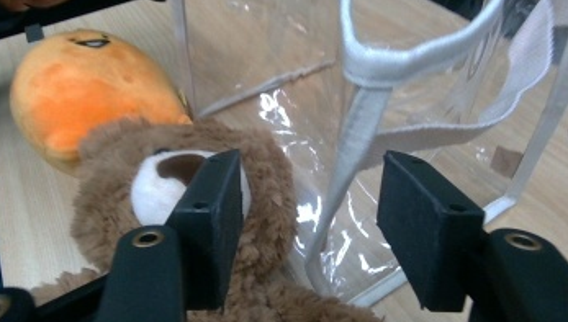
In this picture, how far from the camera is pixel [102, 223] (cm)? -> about 20.2 centimetres
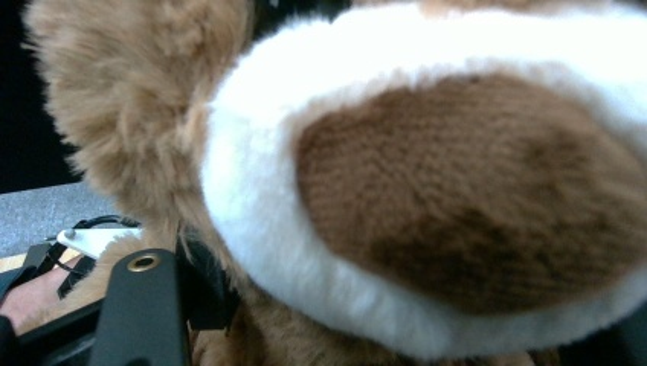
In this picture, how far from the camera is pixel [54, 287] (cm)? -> about 29.6 centimetres
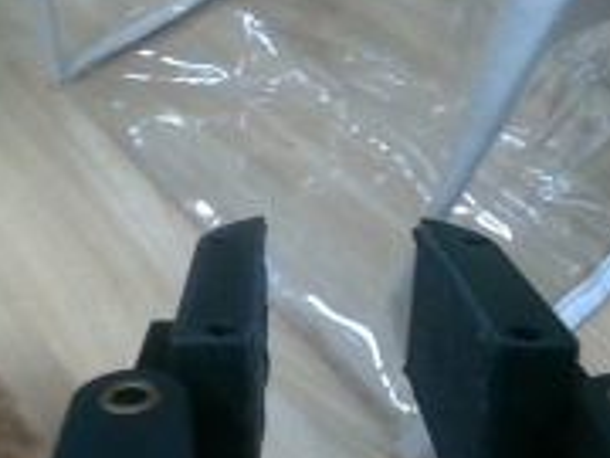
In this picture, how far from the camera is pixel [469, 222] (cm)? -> about 30.1 centimetres
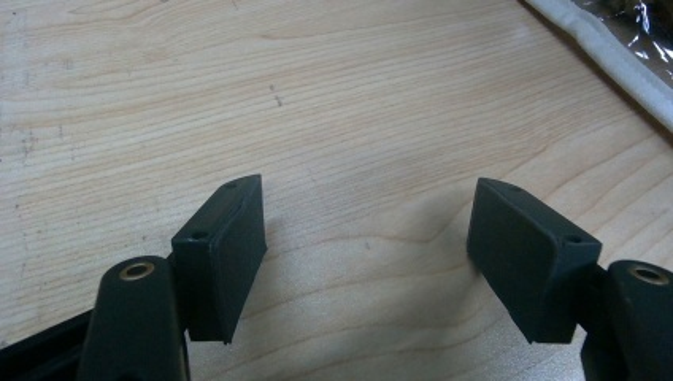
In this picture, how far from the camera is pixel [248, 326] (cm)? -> about 9.5 centimetres
